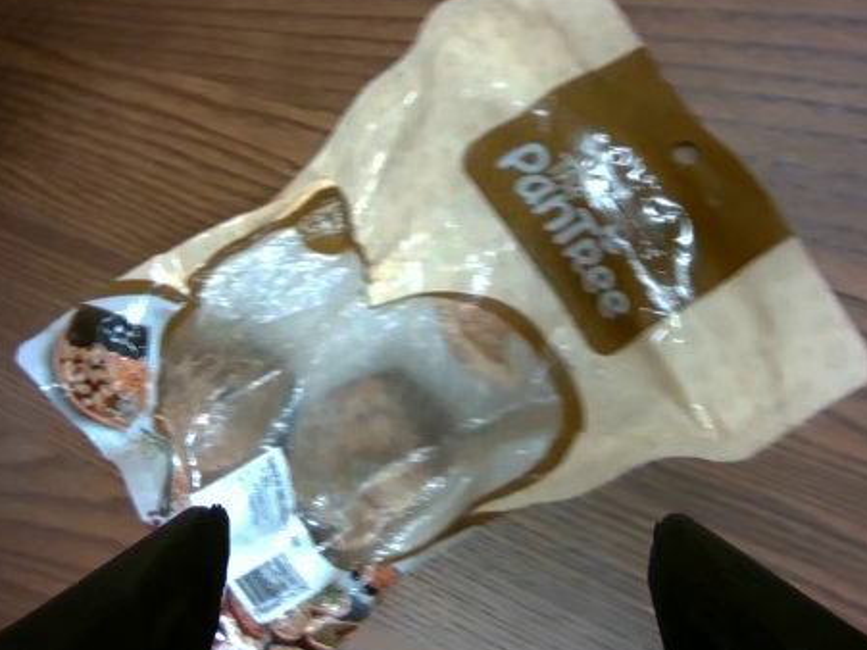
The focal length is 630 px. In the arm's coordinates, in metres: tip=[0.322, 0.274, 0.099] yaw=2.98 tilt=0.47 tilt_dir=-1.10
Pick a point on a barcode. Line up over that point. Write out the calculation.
Barcode: at (270, 583)
Where the gripper would land: (531, 423)
Offset right in the picture ≈ -0.084 m
Offset up in the picture ≈ -0.059 m
Picture right, in the arm's axes = (cos(yaw), sin(yaw)) = (cos(2.98), sin(2.98)) = (-0.987, 0.161)
Picture up, in the arm's axes = (-sin(yaw), cos(yaw)) = (-0.161, -0.987)
Move = offset right × picture right + offset up × picture up = -0.084 × (-0.987, 0.161) + (-0.059) × (-0.161, -0.987) = (0.092, 0.045) m
New position = tip + move = (0.322, 0.274) + (0.092, 0.045) = (0.414, 0.319) m
Length of the move = √(0.092² + 0.045²) = 0.102 m
Lined up before the move (within 0.02 m)? 0.102 ≥ 0.02, so no
